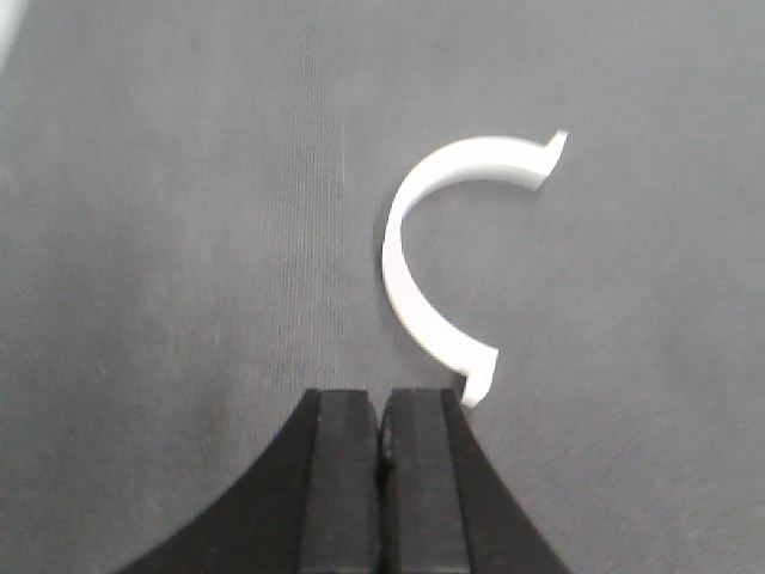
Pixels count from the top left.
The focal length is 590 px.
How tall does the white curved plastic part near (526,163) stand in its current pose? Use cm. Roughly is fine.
3cm
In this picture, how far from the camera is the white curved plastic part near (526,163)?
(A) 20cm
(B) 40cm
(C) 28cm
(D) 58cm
(B)
